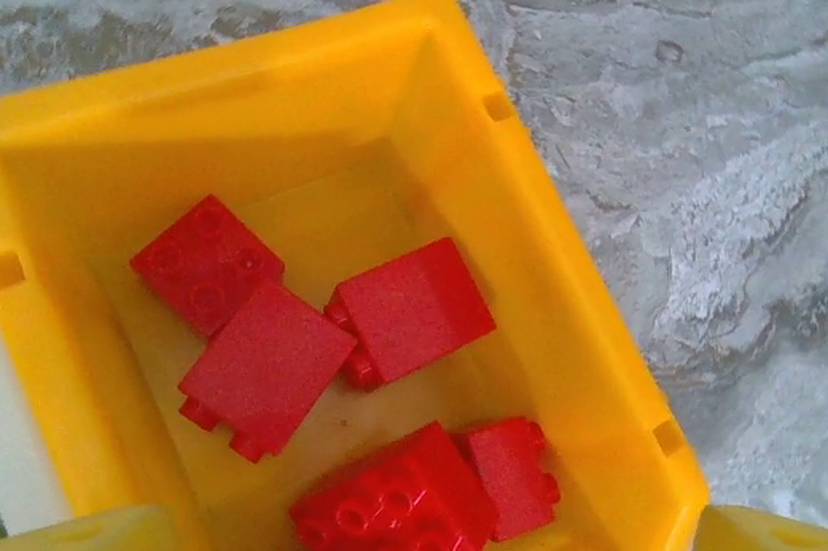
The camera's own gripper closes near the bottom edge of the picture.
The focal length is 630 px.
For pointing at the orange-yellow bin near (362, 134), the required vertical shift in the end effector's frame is up.
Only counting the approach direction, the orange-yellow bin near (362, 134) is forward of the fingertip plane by 13 cm.
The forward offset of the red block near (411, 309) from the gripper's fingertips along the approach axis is 9 cm.
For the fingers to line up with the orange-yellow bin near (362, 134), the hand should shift 2 cm left.
